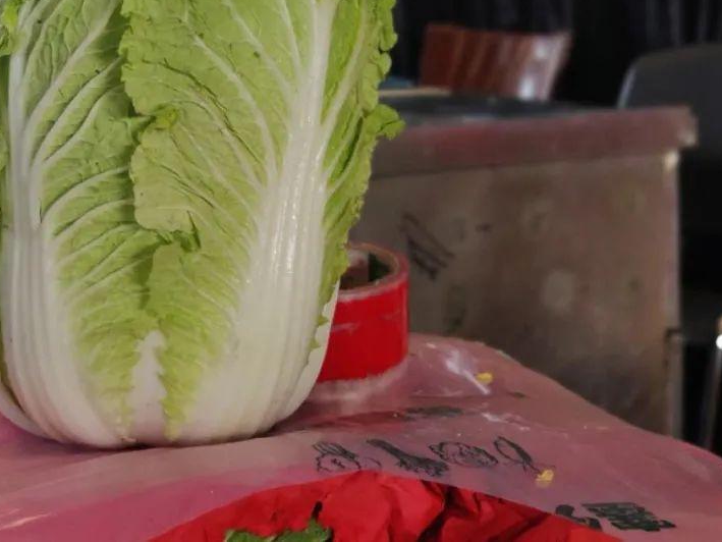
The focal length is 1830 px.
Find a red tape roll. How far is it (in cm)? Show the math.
Pixel: (369, 321)
Endpoints: (350, 378), (393, 253)
Span in pixels = √((393 − 350)² + (378 − 253)²) = 132 px
True span ≈ 6.8 cm
Distance from the camera = focal length × true span / span in pixels = 1830 × 6.8 / 132 = 94.3 cm
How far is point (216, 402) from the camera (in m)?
0.884
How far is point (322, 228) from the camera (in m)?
0.894
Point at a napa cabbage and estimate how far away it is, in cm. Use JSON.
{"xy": [176, 138], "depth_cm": 86.9}
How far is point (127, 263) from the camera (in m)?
0.873
